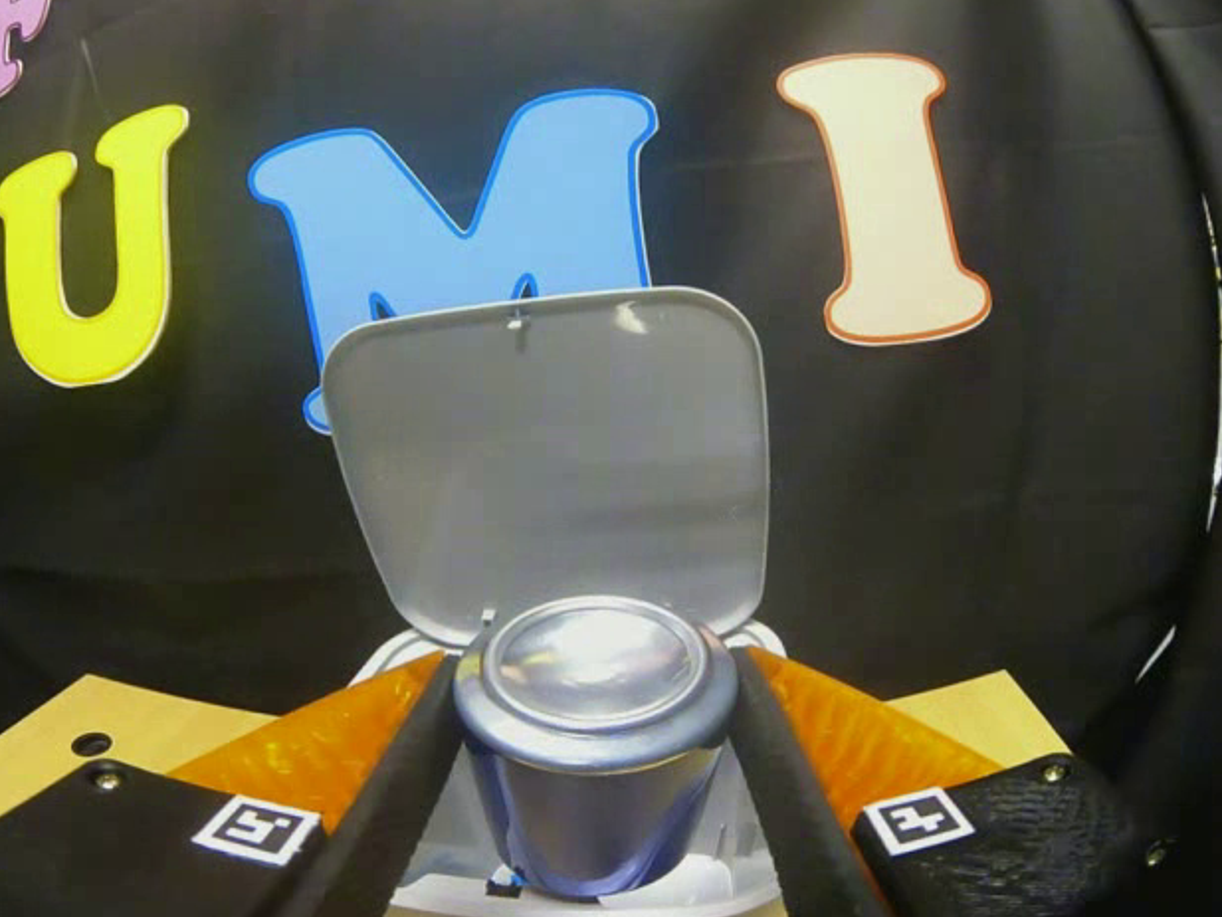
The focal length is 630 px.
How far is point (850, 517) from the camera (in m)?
0.566
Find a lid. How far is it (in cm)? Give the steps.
Location: (543, 420)
Edge pixels: (344, 478), (765, 456)
Apparent span = sqrt((765 - 344)^2 + (478 - 456)^2) = 422 px
Actual span ≈ 19.4 cm
Depth = focal length * actual span / apparent span = 630 * 19.4 / 422 = 29.0 cm
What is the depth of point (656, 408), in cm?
26.5
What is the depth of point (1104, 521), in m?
0.518
